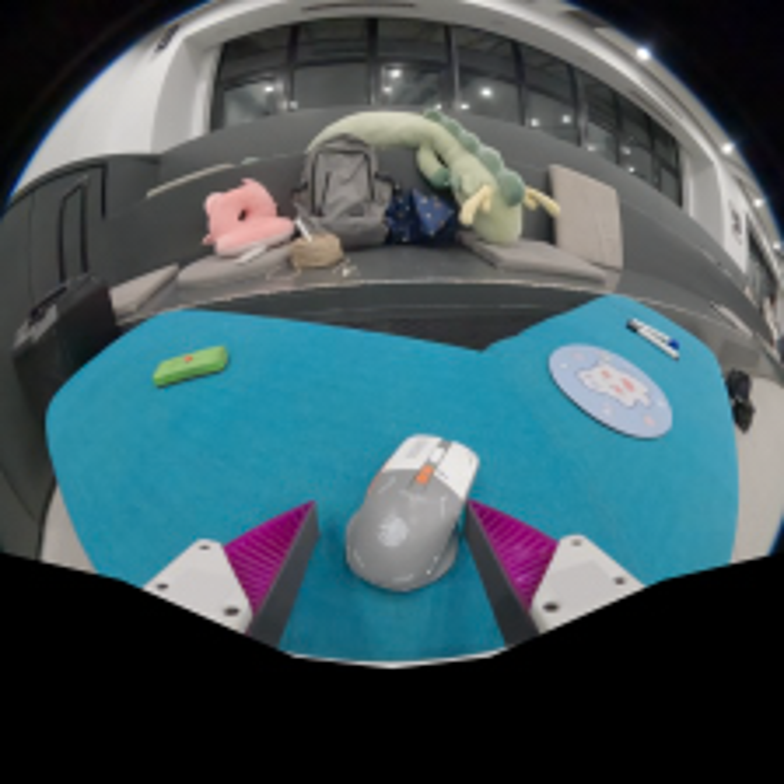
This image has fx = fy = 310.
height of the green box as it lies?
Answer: 2.3 cm
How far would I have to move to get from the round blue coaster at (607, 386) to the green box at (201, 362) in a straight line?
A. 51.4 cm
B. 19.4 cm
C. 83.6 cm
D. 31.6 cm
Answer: A
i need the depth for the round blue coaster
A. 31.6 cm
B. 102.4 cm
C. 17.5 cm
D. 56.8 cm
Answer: A
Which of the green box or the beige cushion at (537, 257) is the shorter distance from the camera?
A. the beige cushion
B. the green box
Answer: B
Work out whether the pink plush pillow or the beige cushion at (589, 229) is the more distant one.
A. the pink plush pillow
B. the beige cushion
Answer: B
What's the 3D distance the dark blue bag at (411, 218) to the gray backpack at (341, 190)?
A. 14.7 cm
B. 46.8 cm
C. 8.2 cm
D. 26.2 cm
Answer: D
